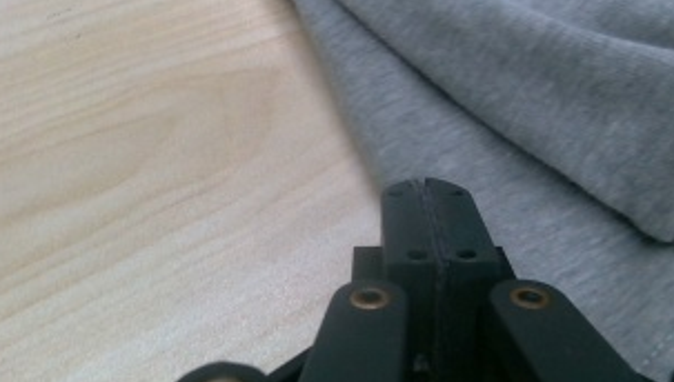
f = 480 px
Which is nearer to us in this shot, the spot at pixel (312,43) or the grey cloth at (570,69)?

The grey cloth at (570,69)

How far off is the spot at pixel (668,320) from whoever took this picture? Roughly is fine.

84 mm

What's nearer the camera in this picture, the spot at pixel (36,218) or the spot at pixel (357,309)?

The spot at pixel (357,309)

